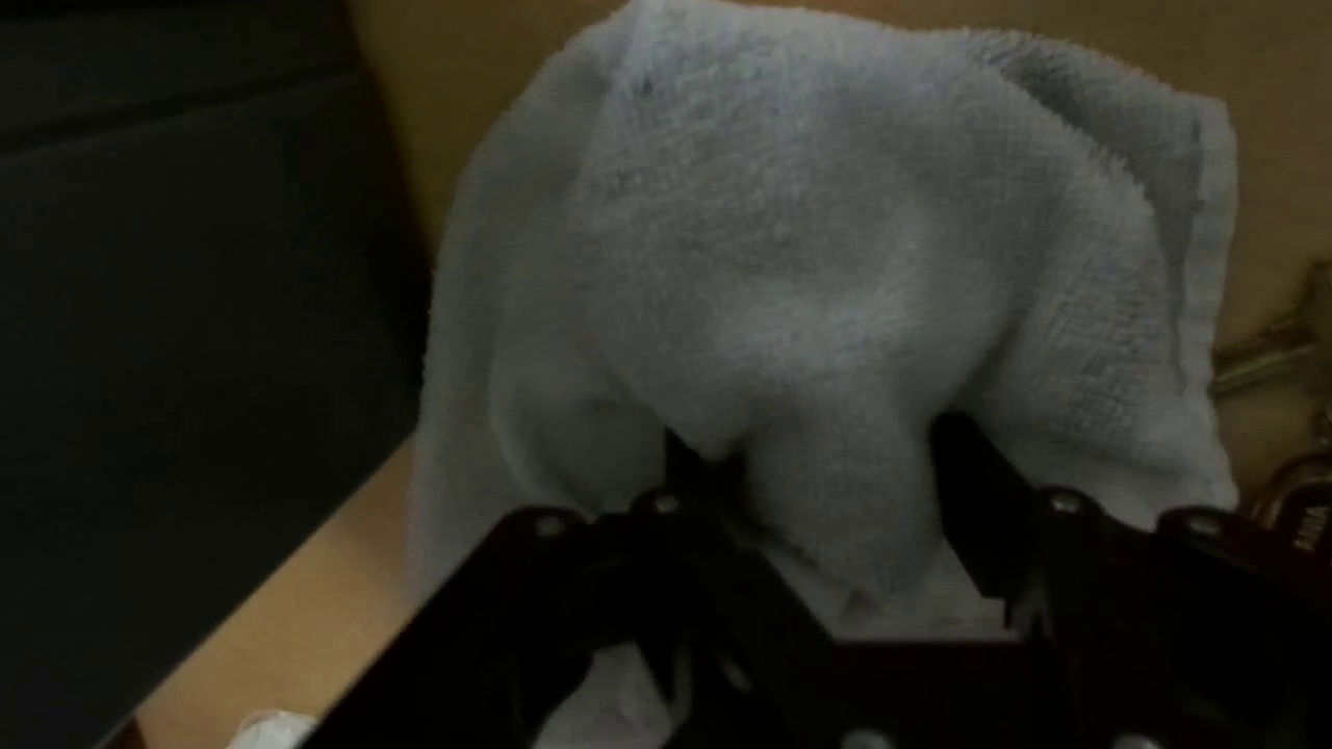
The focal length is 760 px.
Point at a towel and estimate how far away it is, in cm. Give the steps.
Position in the image: (825, 227)
Edges: (435, 282), (1210, 356)
Size in pixels = √((1210 - 435)² + (356 - 282)²) = 779 px
Real size ≈ 14.7 cm
Depth = focal length · real size / size in pixels = 760 · 14.7 / 779 = 14.3 cm
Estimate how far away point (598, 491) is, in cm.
16.4
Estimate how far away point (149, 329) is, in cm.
12.2
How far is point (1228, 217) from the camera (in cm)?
12.9
